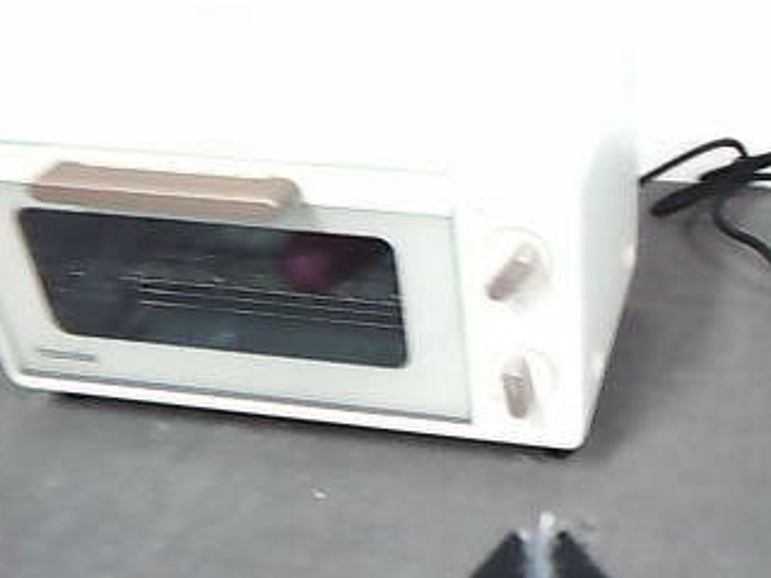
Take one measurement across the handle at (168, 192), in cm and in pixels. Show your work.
Physical span ≈ 13.4 cm
Endpoints: (32, 183), (294, 202)
Apparent span = √((294 - 32)² + (202 - 183)²) = 263 px
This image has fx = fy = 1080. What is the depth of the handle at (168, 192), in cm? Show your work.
Depth = focal length × physical span / apparent span = 1080 × 13.4 / 263 = 55.0 cm
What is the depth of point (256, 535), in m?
0.599
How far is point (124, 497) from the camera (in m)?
0.626
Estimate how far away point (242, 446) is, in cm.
65.6
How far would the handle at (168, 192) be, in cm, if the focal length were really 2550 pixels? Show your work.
Depth = focal length × physical span / apparent span = 2550 × 13.4 / 263 = 129.9 cm
